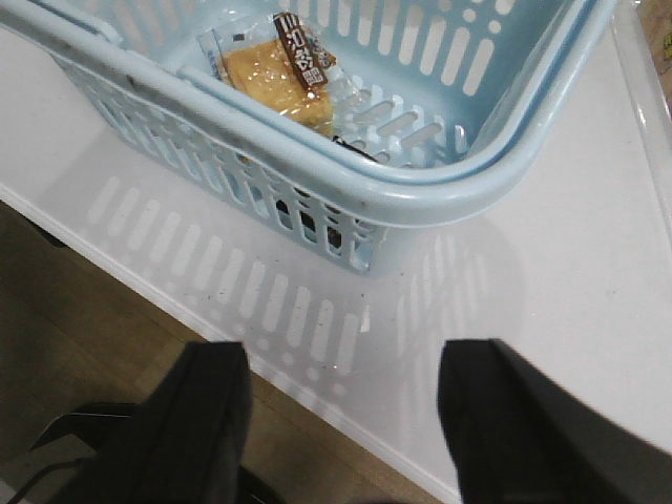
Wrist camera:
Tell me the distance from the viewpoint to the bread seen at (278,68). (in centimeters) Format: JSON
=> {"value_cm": 37.7}
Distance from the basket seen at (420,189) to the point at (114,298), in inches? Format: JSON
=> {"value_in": 45.8}
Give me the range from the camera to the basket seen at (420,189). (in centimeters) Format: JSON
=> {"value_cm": 18.8}
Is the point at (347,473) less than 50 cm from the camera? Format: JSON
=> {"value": false}
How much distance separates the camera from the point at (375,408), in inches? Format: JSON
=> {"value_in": 13.5}
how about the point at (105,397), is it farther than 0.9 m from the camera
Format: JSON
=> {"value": true}
